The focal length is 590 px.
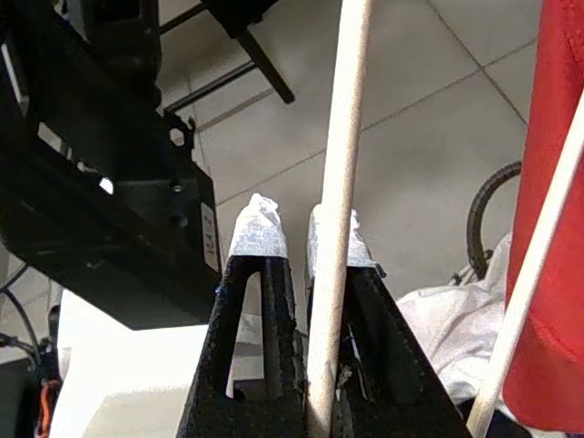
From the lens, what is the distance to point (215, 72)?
157.3 cm

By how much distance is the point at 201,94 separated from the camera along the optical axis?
1.432m

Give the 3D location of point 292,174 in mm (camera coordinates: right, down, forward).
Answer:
(-3, -96, 1306)

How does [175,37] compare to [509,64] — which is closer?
[509,64]

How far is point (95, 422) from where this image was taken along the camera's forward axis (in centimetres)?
27.7

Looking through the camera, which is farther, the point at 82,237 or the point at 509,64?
the point at 509,64

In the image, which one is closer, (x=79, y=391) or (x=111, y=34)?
(x=79, y=391)

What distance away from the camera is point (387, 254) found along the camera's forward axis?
3.538ft

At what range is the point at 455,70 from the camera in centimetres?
125.3

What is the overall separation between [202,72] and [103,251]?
1447mm

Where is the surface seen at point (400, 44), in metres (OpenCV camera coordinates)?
(0.241, -0.393, 1.369)

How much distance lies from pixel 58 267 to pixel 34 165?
0.163ft

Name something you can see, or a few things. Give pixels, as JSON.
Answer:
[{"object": "hanger", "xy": [339, 140]}]

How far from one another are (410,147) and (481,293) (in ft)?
2.156

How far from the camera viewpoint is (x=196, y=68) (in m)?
1.628

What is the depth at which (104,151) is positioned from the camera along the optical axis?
11.73 inches

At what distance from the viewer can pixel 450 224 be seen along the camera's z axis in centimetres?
105.0

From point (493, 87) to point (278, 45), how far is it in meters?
0.603
